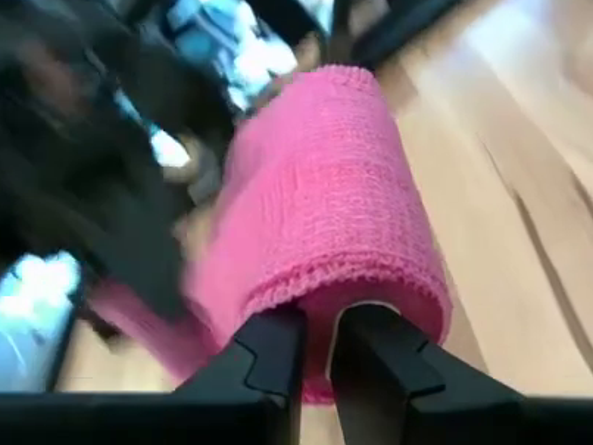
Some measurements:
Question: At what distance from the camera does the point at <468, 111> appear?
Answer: 15.1 inches.

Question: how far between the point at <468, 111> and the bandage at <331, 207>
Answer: 12.7 inches.

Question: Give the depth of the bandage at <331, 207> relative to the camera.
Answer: 4.0 inches.

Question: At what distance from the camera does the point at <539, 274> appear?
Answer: 10.9 inches.

